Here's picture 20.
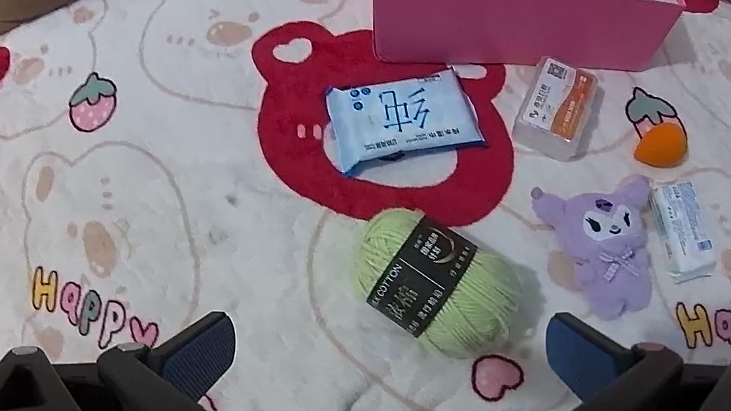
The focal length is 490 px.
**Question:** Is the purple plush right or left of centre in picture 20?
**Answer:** Right

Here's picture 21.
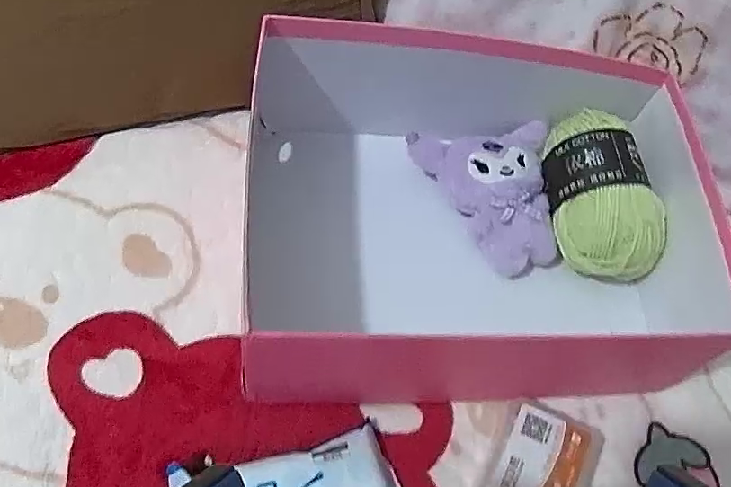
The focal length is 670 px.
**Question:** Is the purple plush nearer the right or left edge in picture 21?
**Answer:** Right

